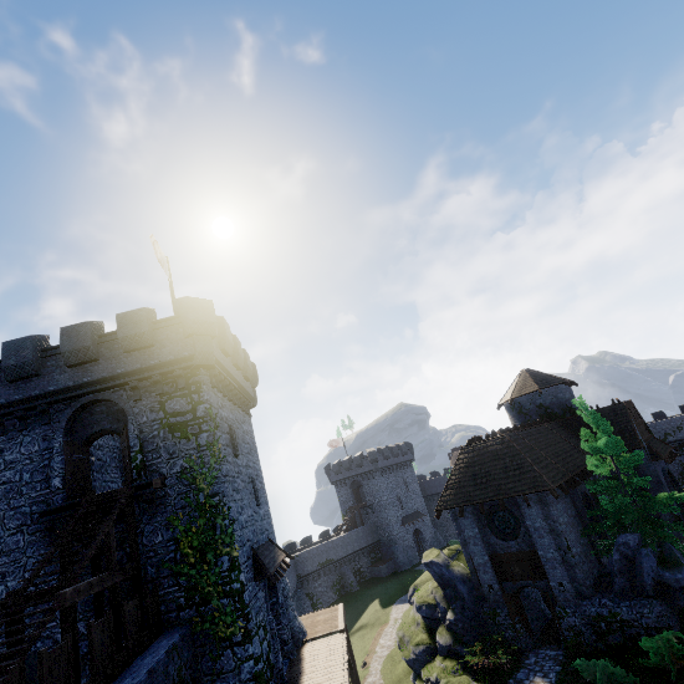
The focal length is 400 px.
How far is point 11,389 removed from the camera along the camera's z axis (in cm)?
1690

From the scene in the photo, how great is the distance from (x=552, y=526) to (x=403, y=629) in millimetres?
12696

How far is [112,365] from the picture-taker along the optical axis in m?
17.3

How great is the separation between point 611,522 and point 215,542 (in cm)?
1908

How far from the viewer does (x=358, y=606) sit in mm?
45140

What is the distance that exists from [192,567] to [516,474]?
55.8 feet

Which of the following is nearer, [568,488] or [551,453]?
[568,488]

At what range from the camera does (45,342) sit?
18041 millimetres

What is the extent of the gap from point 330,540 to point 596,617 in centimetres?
3957

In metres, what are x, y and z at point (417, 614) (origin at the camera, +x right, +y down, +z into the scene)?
(4.91, 18.05, 25.49)

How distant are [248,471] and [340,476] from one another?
46500 millimetres

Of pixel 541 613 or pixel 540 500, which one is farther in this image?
pixel 541 613

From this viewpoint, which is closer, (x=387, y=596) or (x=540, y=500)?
(x=540, y=500)

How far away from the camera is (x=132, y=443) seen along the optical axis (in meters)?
16.4

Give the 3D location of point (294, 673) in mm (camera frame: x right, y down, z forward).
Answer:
(-2221, 15316, 17530)

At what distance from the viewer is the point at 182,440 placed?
16672mm

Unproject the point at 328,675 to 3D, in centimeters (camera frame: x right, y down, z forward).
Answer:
(-58, 1439, 1639)

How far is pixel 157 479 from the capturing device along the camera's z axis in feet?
50.7

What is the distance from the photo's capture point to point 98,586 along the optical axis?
1114 cm

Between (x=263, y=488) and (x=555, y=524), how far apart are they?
53.5 feet

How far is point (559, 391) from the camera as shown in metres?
32.8

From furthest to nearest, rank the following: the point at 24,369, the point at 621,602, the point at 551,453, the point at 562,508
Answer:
the point at 551,453, the point at 562,508, the point at 621,602, the point at 24,369

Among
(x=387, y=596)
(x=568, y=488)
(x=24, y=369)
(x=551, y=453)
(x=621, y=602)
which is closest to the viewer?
(x=24, y=369)
